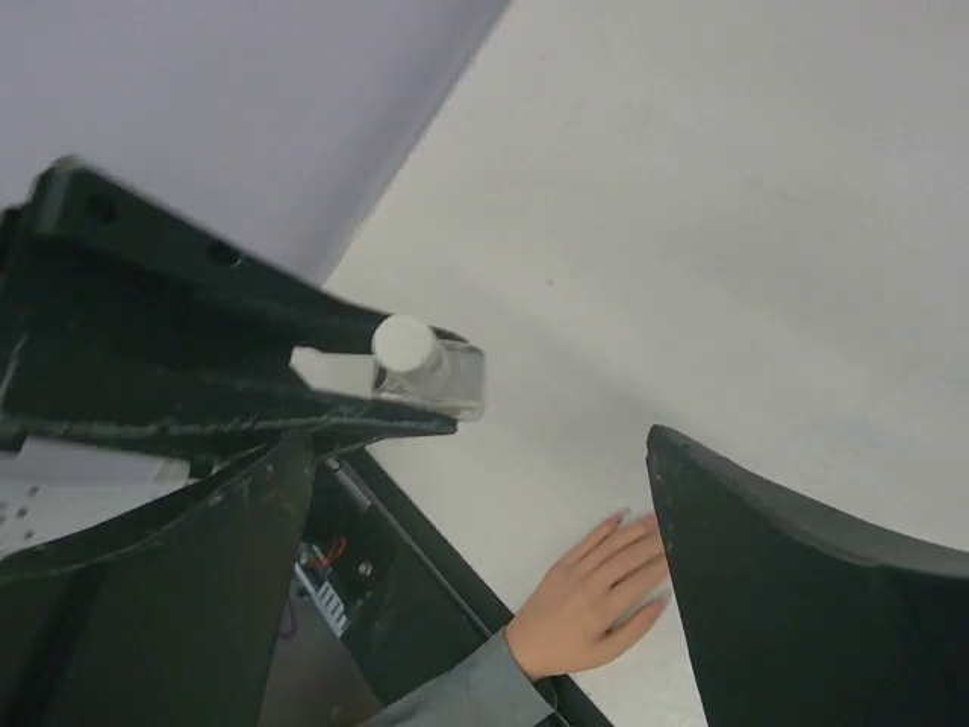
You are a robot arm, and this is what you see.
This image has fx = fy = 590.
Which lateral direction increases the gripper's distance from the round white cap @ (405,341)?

Right

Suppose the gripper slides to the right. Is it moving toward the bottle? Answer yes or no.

No

